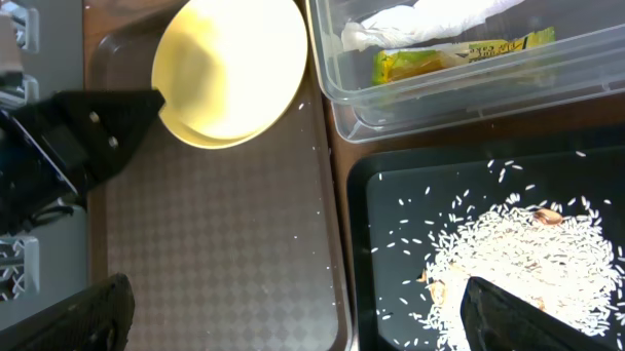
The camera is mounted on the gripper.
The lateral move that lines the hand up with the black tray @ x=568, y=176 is 20 centimetres right.
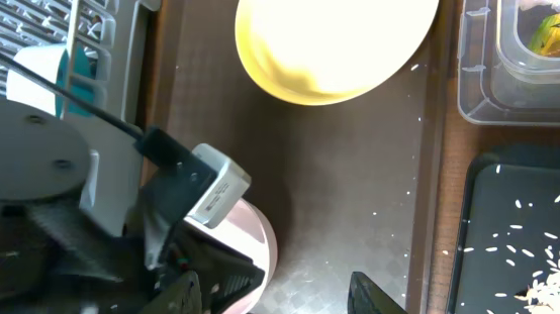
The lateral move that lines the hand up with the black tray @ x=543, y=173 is 19 centimetres right.
